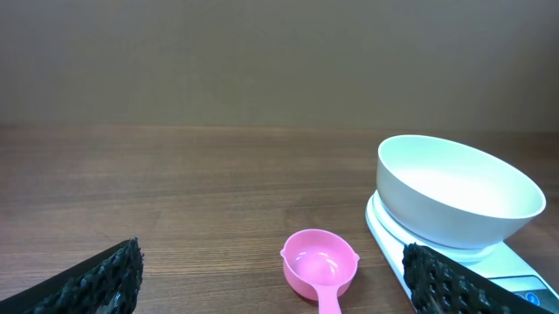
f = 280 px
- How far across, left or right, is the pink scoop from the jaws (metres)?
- Right by 0.045 meters.
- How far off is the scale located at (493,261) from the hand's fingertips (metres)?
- 0.327 meters.
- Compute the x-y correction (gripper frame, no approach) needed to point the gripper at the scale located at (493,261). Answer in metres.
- Right by 0.235 meters / down by 0.165 meters.
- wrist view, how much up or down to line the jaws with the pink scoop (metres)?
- Down by 0.161 meters.
